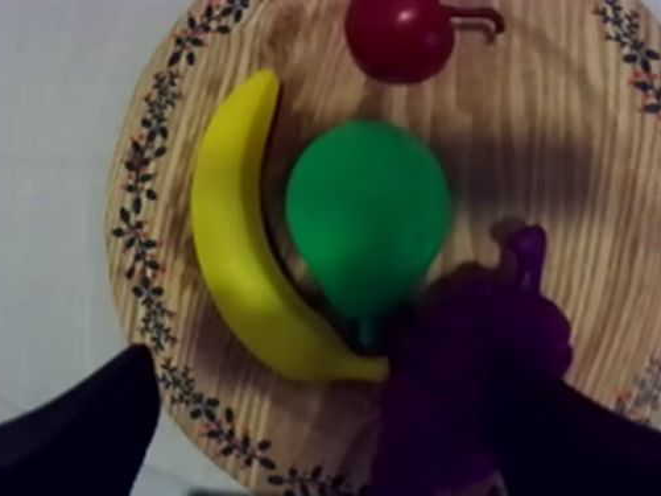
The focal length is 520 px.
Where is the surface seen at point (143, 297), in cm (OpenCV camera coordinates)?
(-9.9, 2.6, 26.0)

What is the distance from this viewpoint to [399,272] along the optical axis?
193 millimetres

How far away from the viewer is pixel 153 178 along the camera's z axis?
25.8 cm

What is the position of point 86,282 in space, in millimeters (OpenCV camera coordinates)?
(-146, 21, 283)

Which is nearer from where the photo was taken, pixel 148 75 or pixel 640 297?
pixel 640 297

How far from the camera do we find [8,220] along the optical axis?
0.303m

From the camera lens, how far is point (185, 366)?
256 mm

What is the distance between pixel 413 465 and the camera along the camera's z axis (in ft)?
0.633

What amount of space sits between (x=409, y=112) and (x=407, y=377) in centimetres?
12.2

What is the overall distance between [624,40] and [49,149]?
335 millimetres

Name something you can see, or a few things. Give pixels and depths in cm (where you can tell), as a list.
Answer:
- pear [367,217]: 18.9 cm
- grapes [476,356]
- small red fruit [399,37]: 20.1 cm
- banana [230,252]: 21.2 cm

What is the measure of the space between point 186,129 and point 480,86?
0.148 metres

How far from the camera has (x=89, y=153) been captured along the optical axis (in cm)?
28.4

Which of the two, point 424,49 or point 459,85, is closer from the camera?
point 424,49

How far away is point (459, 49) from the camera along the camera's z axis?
22.7 cm

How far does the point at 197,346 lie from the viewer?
25.4cm

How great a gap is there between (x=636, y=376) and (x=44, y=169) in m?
0.355
